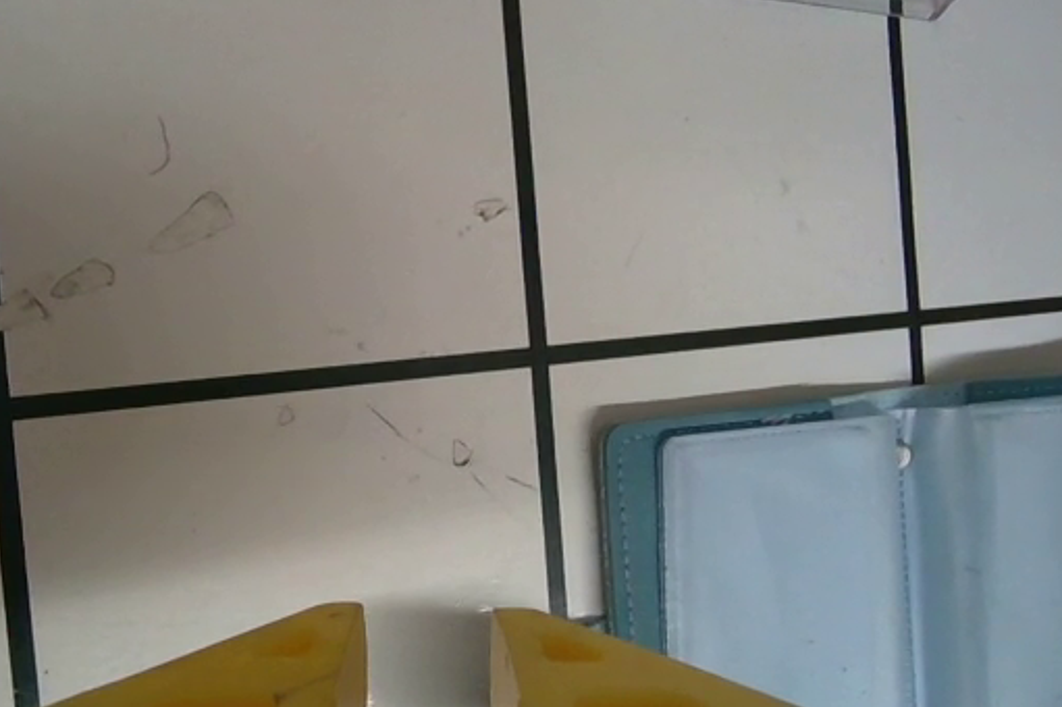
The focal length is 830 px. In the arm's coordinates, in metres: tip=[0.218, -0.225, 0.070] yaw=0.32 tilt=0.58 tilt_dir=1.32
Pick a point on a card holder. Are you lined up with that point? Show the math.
Card holder: at (867, 558)
Going straight down, the gripper lands at: (316, 536)
Error right in the picture ~ 0.125 m
Error up in the picture ~ -0.013 m
Picture right, in the arm's axes = (cos(yaw), sin(yaw)) = (cos(0.32), sin(0.32)) = (0.949, 0.315)
Picture up, in the arm's axes = (-sin(yaw), cos(yaw)) = (-0.315, 0.949)
Move = error right * picture right + error up * picture up = 0.125 * (0.949, 0.315) + (-0.013) * (-0.315, 0.949) = (0.123, 0.027) m
Goal = tip + move = (0.218, -0.225) + (0.123, 0.027) = (0.341, -0.198) m
Distance to move = sqrt(0.123**2 + 0.027**2) = 0.126 m
Lined up (within 0.02 m)? 0.126 >= 0.02, so no
